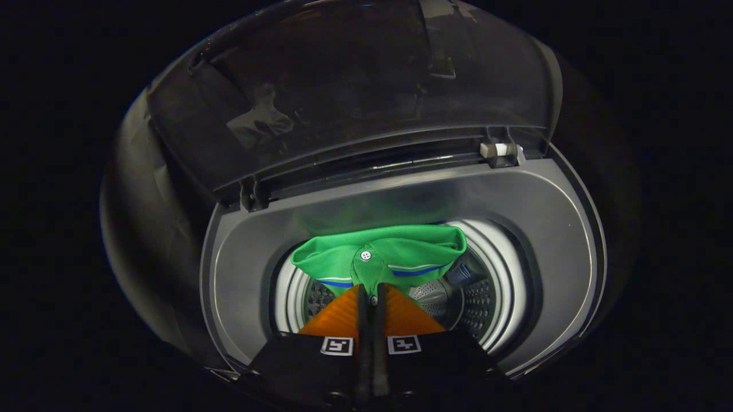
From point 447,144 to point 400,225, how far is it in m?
0.092

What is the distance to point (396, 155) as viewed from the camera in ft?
0.476

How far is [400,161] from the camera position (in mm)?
148

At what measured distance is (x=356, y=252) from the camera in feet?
0.532

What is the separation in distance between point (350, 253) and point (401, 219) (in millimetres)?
59

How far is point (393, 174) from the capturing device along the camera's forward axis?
138mm

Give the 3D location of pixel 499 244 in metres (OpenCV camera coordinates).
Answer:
(0.132, 0.042, 0.154)

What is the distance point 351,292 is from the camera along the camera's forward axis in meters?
0.127

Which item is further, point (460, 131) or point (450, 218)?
point (450, 218)

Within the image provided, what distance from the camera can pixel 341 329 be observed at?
0.077 meters

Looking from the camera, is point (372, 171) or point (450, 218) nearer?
point (372, 171)

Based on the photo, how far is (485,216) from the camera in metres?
0.165

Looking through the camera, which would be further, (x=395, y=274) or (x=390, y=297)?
(x=395, y=274)

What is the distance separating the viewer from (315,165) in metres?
0.151

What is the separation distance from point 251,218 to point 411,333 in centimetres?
16.6

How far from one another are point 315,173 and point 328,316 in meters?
0.132

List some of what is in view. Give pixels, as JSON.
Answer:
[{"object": "washing machine", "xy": [533, 229]}, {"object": "drum", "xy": [487, 304]}]

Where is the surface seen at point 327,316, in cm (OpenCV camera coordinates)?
(-2.6, 7.4, 9.0)
